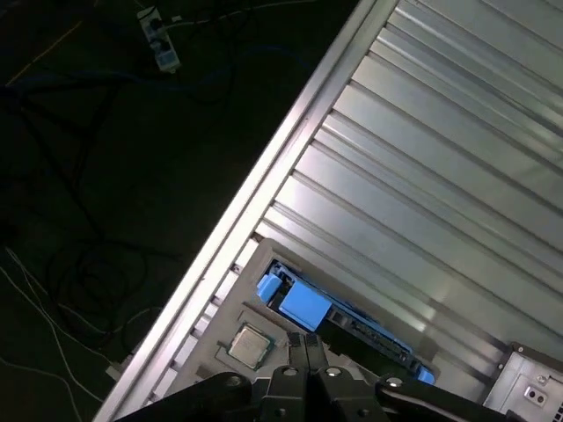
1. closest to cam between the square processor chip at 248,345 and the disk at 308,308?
The disk.
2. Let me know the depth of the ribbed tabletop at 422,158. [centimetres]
About 38 centimetres.
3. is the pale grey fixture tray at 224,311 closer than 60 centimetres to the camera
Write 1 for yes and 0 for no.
1
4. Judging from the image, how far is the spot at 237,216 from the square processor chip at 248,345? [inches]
About 5 inches.
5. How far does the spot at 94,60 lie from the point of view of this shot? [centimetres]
About 120 centimetres.
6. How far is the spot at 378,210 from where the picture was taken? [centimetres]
About 38 centimetres.
